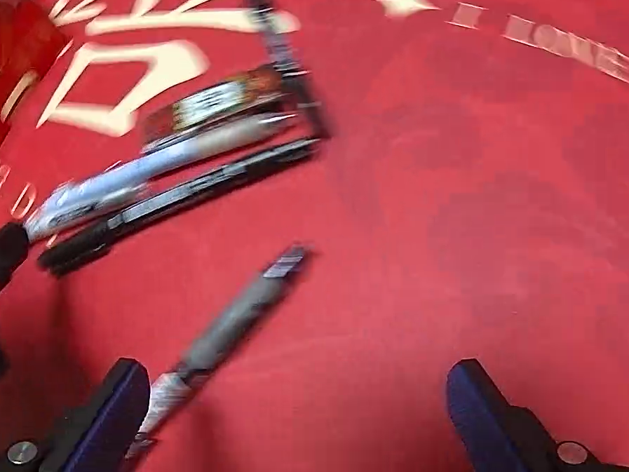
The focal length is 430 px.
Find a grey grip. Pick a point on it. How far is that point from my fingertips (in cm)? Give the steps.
Where the fingertips would meet: pixel (300, 365), depth ~ 12.9 cm
Grey grip: pixel (208, 350), depth ~ 14.0 cm
Ahead = object depth - fingertip depth = 14.0 - 12.9 = 1.1 cm
Right of the fingertips ~ -3.0 cm
Down from the fingertips ~ -0.2 cm
Total distance = sqrt(ahead**2 + right**2 + down**2) = sqrt(1.1**2 + (-3.0)**2 + (-0.2)**2) = 3.2 cm
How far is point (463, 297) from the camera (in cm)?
12.7
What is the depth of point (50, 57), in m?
0.27
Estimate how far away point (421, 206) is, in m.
0.14
